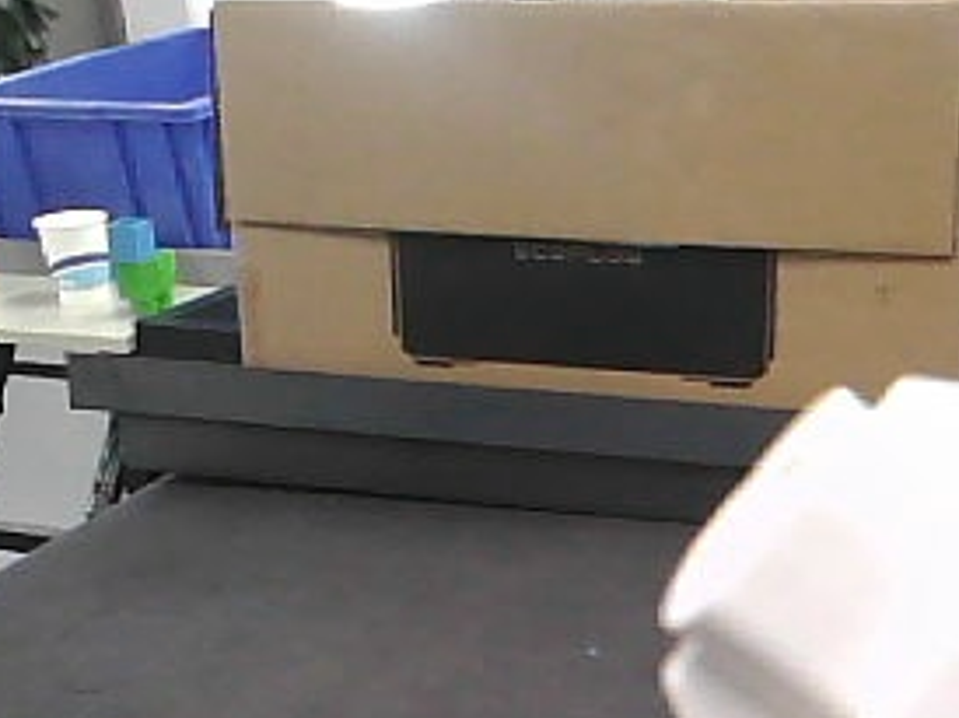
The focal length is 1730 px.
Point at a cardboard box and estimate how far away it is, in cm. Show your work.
Pixel: (761, 204)
Edge pixels: (640, 5), (640, 394)
Apparent span = 394 - 5 = 389 px
Real span: about 21.2 cm
Depth = focal length * real span / apparent span = 1730 * 21.2 / 389 = 94.3 cm
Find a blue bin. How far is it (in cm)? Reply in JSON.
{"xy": [110, 127], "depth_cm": 165.7}
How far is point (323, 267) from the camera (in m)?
1.046
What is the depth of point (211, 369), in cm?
106.4
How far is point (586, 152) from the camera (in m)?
0.966
